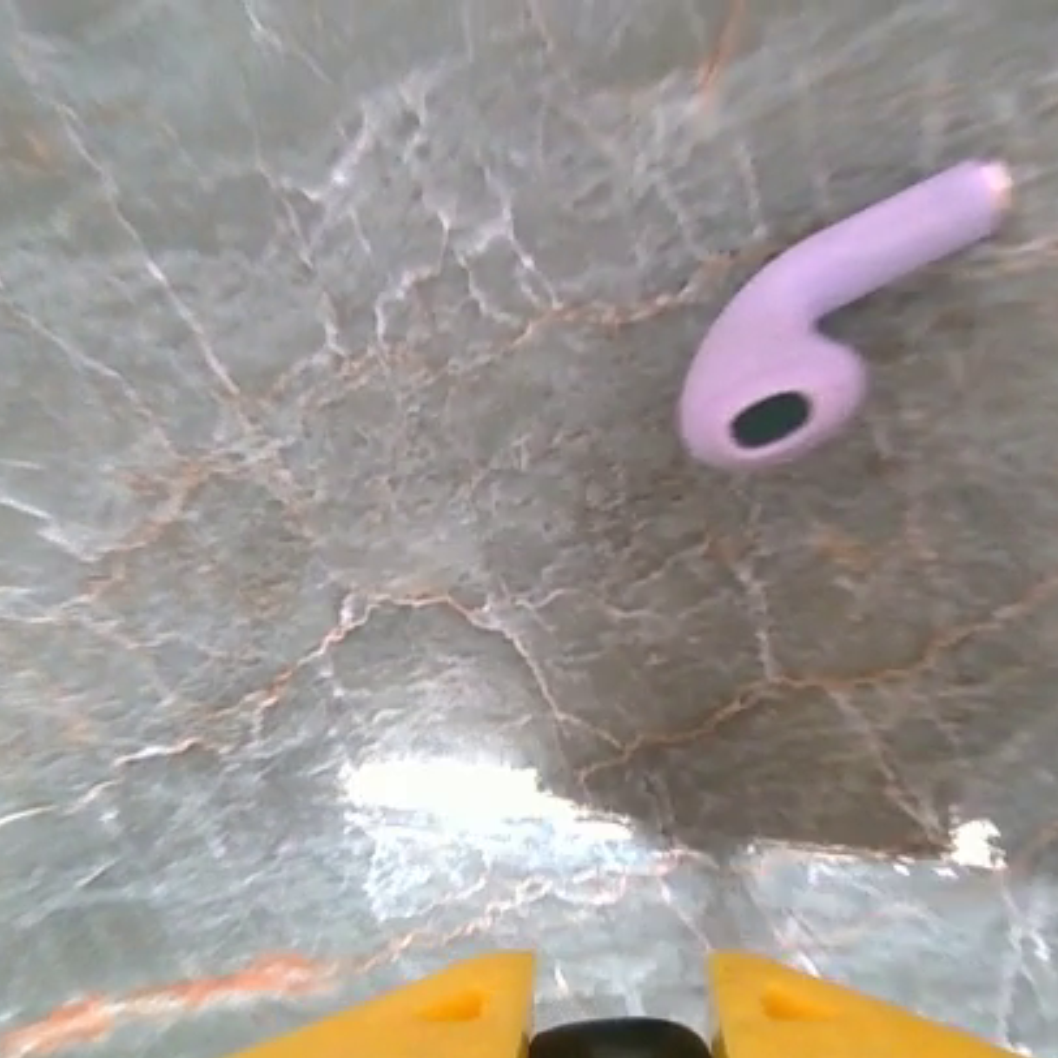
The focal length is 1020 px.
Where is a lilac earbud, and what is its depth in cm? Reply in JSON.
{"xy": [775, 389], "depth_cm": 7.8}
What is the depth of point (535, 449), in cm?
9.9
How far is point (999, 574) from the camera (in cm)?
9.5
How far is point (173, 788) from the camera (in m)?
0.120
